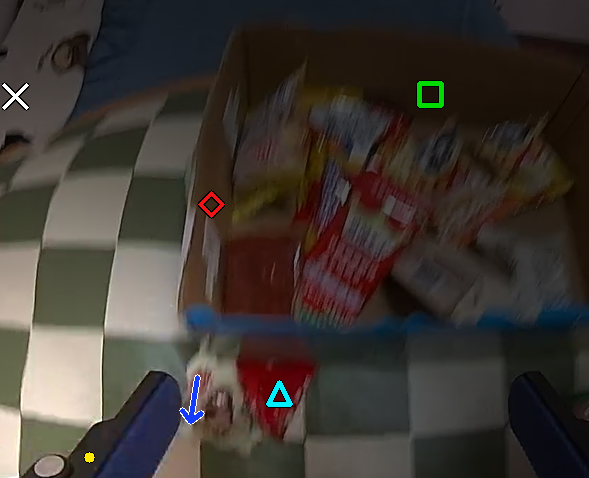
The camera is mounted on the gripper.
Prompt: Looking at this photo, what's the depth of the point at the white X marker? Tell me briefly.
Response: 0.908 m from the camera.

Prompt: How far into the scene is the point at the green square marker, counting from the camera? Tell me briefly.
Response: Close to 0.384 m.

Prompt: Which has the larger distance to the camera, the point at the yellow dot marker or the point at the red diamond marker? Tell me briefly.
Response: The point at the red diamond marker sits farther back.

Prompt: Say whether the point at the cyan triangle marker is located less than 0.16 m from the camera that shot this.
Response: No.

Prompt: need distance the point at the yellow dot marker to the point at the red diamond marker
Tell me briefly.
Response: roughly 0.227 m

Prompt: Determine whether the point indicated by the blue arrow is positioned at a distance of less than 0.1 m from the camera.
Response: No.

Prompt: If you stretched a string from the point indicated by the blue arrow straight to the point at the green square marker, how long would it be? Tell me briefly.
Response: approx 0.350 m

